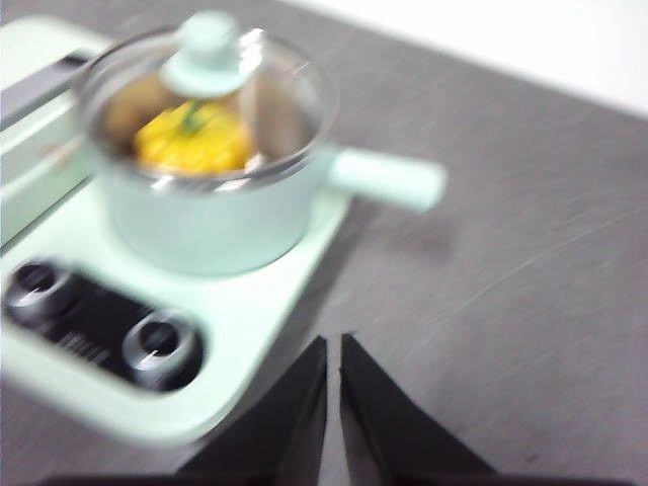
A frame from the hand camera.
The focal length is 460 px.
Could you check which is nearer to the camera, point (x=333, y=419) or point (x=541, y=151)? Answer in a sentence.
Point (x=333, y=419) is nearer the lens.
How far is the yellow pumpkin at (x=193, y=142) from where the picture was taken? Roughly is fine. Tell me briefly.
About 0.32 m from the camera.
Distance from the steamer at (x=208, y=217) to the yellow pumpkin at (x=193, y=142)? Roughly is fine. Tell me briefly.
Best guess: 0.08 m.
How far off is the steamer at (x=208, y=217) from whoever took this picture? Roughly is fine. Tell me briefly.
About 0.27 m from the camera.
